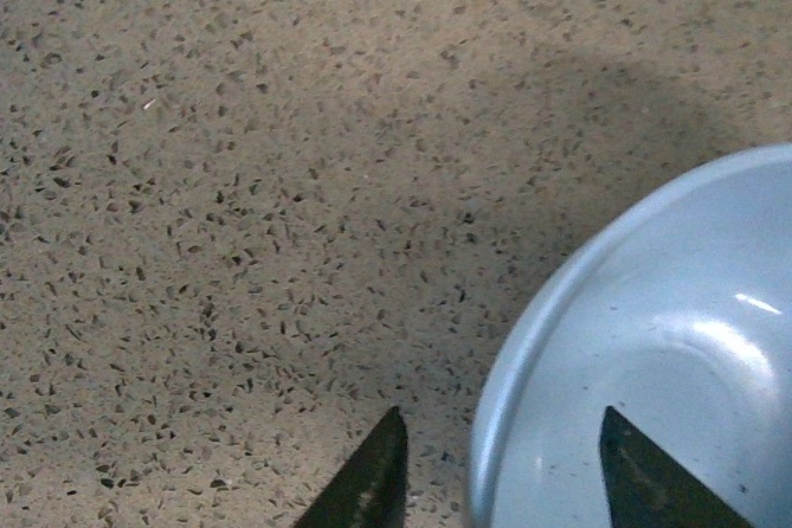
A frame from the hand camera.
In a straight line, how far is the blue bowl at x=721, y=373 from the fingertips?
7.8 centimeters
